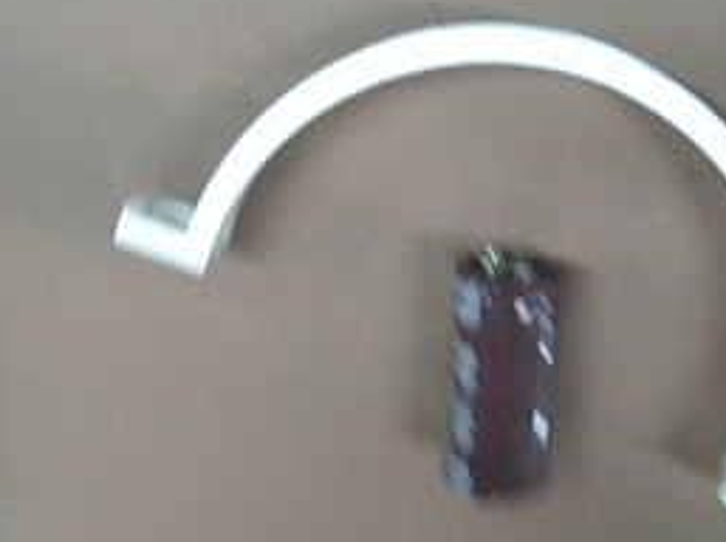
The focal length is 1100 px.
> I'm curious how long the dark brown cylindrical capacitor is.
66 mm.
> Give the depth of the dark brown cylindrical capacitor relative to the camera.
272 mm.
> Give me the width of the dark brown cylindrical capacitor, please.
25 mm.
